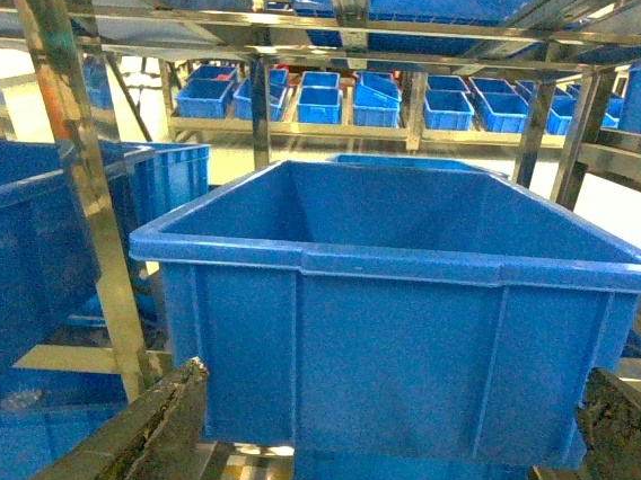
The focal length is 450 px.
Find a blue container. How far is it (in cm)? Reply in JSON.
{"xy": [351, 299], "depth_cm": 29.2}
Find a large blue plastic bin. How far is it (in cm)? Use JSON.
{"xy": [43, 396], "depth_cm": 76.7}
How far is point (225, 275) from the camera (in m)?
0.294
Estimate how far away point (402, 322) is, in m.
0.297
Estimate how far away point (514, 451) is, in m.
0.339
